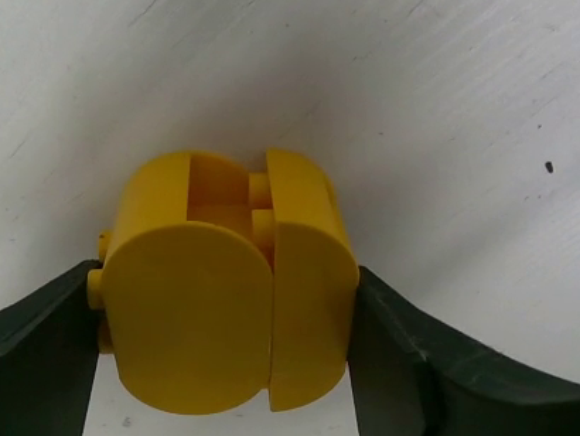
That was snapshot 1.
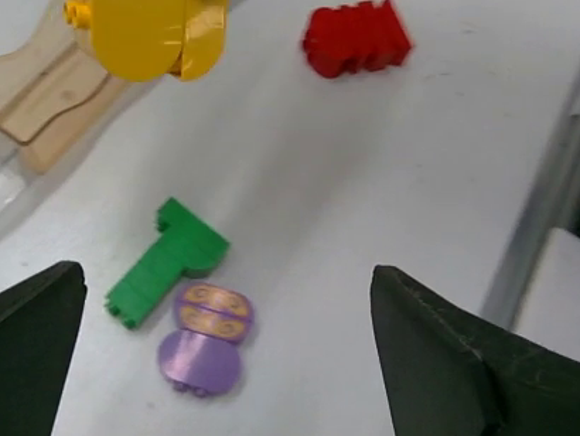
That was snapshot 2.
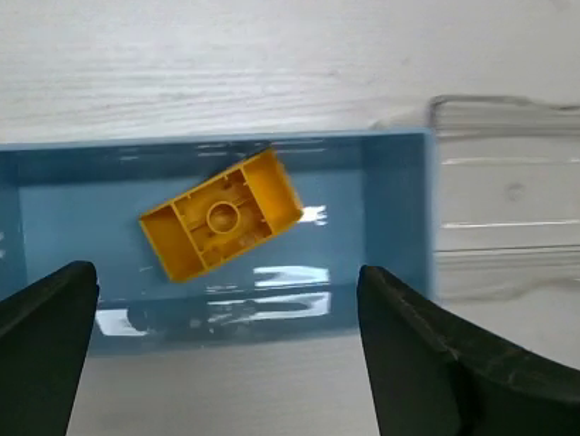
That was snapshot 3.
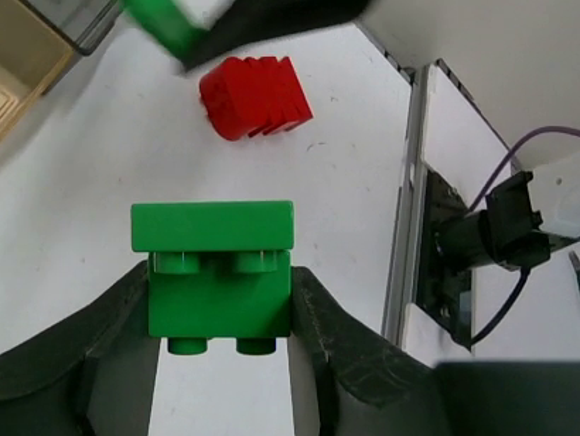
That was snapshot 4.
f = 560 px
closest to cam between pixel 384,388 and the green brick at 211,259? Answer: Pixel 384,388.
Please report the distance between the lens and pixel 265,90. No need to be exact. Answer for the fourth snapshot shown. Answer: Roughly 48 cm from the viewpoint.
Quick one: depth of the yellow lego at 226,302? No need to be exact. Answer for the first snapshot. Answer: I'd estimate 12 cm.
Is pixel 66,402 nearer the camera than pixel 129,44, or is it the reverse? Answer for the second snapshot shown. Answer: Pixel 129,44.
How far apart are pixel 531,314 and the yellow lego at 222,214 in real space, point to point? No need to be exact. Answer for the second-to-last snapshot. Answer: I get 18 cm.
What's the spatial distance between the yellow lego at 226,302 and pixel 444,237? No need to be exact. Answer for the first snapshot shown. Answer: Approximately 7 cm.
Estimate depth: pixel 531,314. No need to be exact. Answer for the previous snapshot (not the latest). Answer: The camera is 31 cm from pixel 531,314.
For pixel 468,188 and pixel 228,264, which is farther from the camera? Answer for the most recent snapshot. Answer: It would be pixel 468,188.
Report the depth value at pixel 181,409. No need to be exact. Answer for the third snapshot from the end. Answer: About 42 cm from the camera.
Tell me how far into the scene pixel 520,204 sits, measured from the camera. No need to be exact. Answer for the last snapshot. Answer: The camera is 57 cm from pixel 520,204.
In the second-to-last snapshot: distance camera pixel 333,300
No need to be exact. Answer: Depth: 27 cm.
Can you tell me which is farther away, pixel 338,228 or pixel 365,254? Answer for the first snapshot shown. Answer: I think pixel 365,254.
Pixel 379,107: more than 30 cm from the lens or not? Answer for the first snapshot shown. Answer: no
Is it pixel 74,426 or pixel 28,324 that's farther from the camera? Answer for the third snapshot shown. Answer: Pixel 74,426, by depth.
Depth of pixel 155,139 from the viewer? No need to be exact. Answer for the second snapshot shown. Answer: Roughly 50 cm from the viewpoint.
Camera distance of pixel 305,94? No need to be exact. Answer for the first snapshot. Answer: Depth: 13 cm.
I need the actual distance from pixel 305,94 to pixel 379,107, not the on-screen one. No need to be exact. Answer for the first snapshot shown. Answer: About 2 cm.
